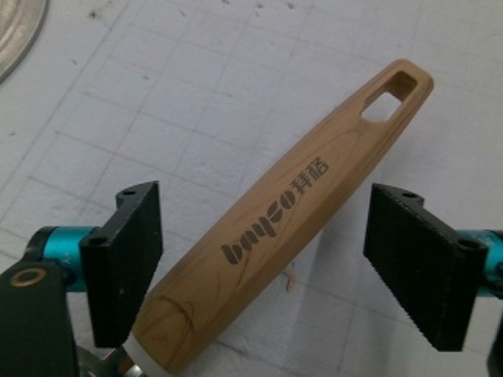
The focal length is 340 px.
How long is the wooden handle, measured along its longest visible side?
11.7 cm.
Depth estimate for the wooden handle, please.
9.7 cm.
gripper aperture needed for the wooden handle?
2.3 cm.
